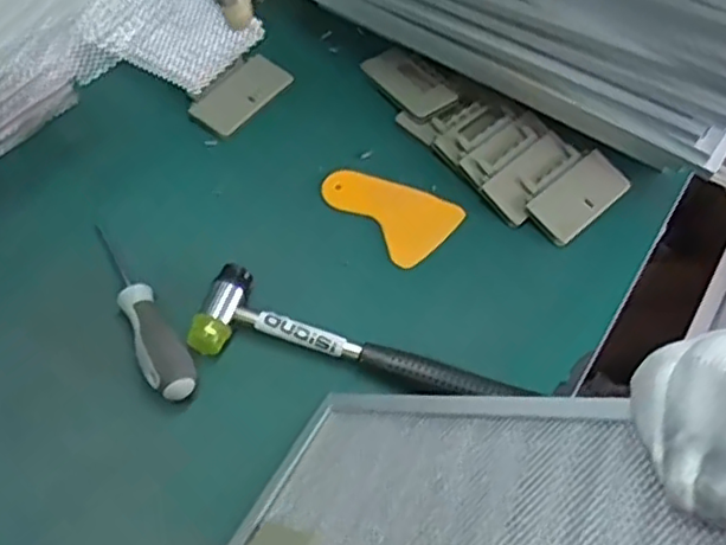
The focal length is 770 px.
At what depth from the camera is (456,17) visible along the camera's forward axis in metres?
0.56

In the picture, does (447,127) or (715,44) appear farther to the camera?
(447,127)

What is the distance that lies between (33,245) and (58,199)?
3.9cm

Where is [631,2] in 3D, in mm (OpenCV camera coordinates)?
(172, -172, 490)

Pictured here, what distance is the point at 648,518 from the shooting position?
282mm

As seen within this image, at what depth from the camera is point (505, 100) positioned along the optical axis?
0.61 metres

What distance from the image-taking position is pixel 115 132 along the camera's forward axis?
0.60 meters

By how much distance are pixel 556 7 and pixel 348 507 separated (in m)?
0.35

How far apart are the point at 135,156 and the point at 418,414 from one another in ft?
1.02

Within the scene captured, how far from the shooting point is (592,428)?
1.068ft

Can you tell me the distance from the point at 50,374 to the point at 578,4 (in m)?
0.42

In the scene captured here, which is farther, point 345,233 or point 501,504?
point 345,233

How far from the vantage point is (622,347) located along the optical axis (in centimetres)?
118.1

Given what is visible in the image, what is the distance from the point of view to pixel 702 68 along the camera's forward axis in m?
0.49

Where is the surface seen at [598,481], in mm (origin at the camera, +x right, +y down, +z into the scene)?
(95, 84, 309)

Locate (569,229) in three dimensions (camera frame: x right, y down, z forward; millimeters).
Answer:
(153, -32, 570)

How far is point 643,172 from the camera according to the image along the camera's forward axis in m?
0.58

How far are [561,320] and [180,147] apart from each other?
1.043ft

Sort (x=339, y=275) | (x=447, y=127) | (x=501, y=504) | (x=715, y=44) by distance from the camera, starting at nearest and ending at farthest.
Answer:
(x=501, y=504) < (x=715, y=44) < (x=339, y=275) < (x=447, y=127)

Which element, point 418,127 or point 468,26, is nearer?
point 468,26

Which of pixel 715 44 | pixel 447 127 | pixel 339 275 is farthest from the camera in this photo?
pixel 447 127

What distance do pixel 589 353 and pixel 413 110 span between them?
0.792ft

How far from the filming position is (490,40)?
1.837ft
